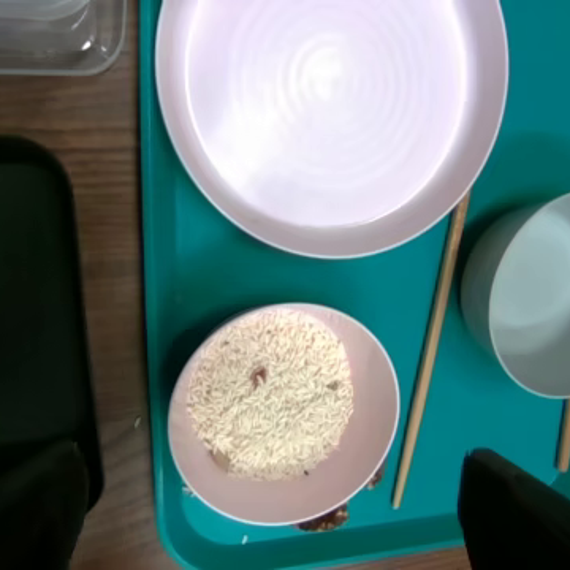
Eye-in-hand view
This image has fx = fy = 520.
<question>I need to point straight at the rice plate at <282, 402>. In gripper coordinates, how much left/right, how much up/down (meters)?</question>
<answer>It's 0.004 metres to the right and 0.114 metres down.</answer>
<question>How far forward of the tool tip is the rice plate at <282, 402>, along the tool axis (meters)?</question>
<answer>Roughly 0.161 metres ahead of the tips.</answer>
